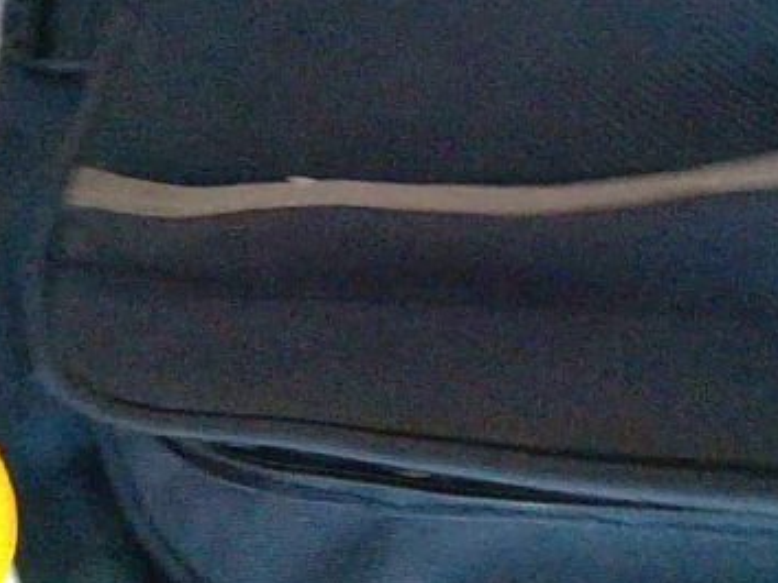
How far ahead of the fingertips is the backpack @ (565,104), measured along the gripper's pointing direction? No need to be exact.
around 0.11 m

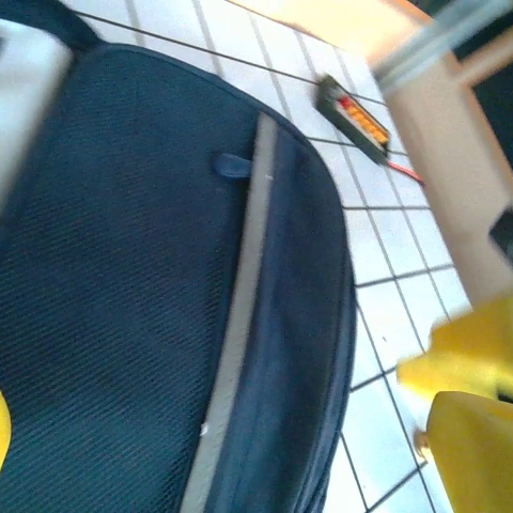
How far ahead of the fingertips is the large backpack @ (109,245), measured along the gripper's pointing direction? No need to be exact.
around 0.10 m

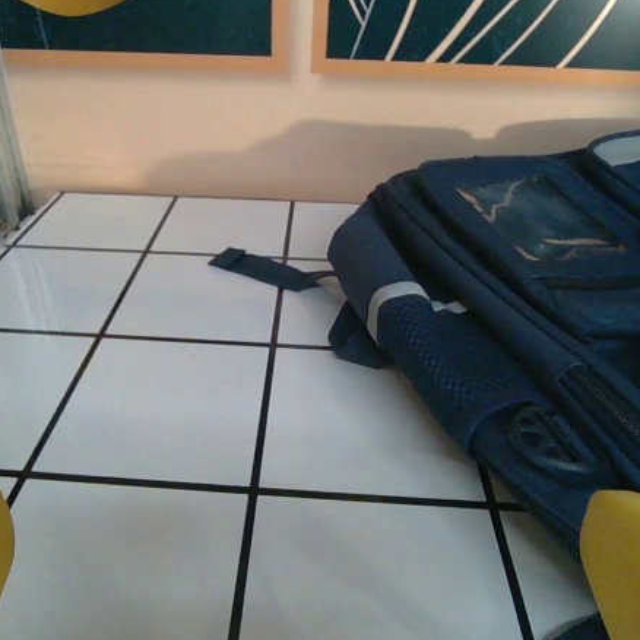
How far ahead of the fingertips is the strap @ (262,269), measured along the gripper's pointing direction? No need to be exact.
around 0.29 m

